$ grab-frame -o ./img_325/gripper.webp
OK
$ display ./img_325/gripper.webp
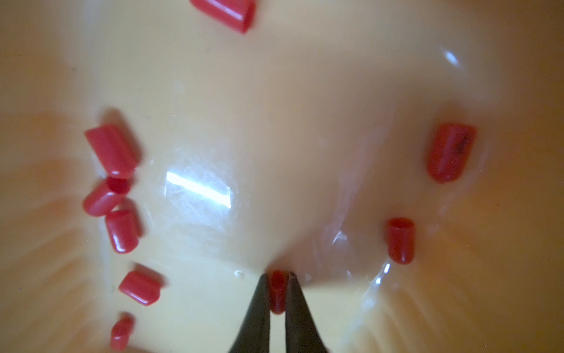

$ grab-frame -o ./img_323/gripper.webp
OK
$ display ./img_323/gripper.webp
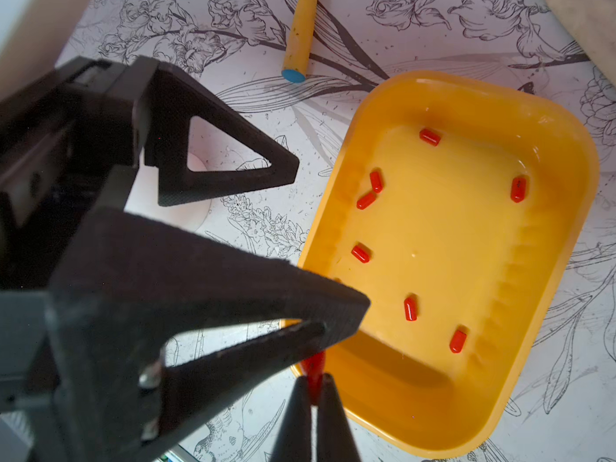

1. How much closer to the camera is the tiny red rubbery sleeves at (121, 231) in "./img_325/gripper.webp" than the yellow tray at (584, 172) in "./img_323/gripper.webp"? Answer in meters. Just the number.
0.108
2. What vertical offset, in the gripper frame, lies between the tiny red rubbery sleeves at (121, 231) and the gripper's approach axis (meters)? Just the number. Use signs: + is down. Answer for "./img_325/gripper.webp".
-0.031
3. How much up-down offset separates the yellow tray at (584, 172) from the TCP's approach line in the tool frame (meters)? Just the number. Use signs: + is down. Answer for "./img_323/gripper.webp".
-0.031
